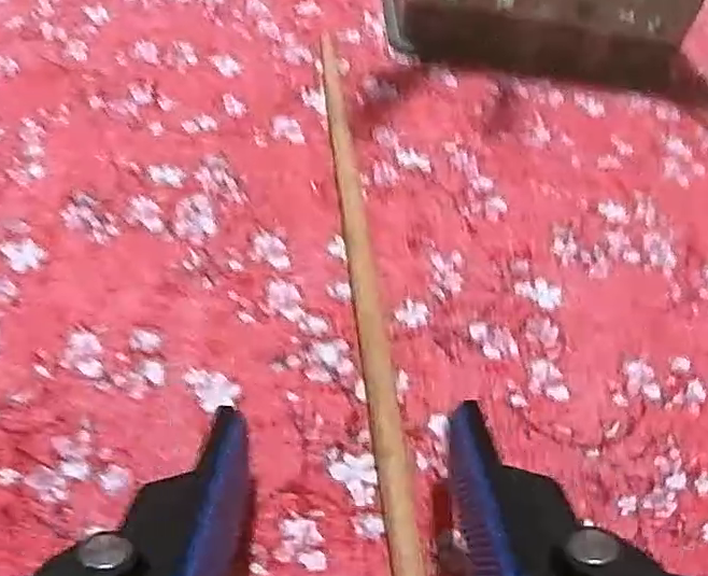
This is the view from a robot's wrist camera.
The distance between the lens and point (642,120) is 9.8 in.
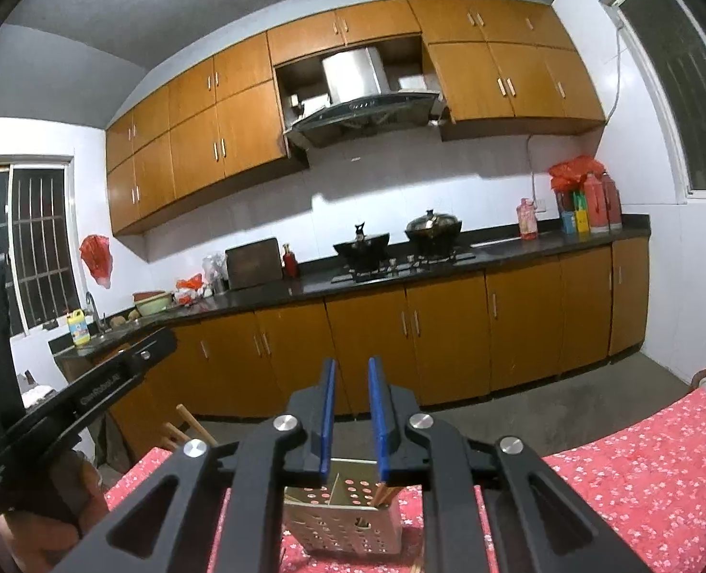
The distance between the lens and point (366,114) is 52.9 in.
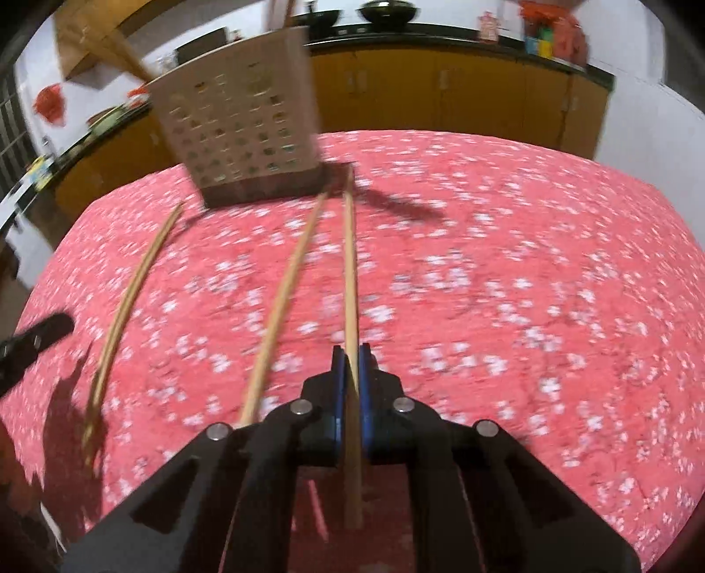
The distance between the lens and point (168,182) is 11.8 in.
